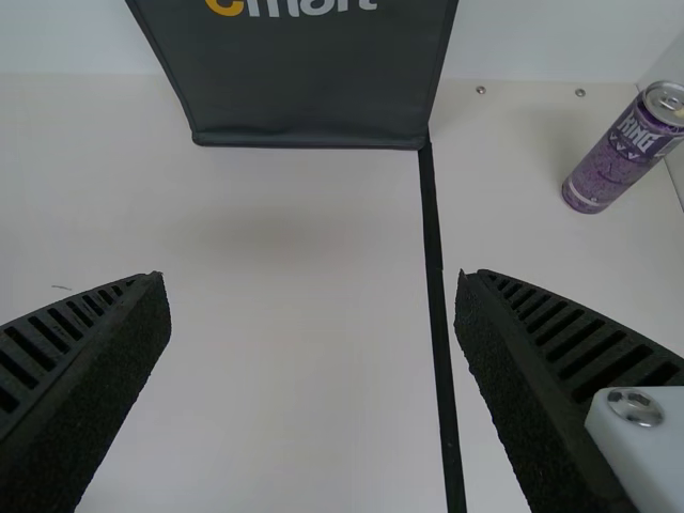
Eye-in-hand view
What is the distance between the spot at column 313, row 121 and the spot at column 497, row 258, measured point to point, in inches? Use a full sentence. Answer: The segment joining the spot at column 313, row 121 and the spot at column 497, row 258 has a length of 10.6 in.
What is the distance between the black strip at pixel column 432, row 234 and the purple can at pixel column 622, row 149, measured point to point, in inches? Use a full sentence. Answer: The segment joining the black strip at pixel column 432, row 234 and the purple can at pixel column 622, row 149 has a length of 8.1 in.
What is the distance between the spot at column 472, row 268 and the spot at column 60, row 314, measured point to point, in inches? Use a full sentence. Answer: The segment joining the spot at column 472, row 268 and the spot at column 60, row 314 has a length of 17.0 in.
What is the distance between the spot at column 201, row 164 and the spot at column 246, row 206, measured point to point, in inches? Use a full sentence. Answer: The segment joining the spot at column 201, row 164 and the spot at column 246, row 206 has a length of 3.5 in.
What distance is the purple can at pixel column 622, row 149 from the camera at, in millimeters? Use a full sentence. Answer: The estimated depth of the purple can at pixel column 622, row 149 from the camera is 406 mm.
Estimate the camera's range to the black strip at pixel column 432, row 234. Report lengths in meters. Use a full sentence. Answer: The camera is separated from the black strip at pixel column 432, row 234 by 0.487 m.
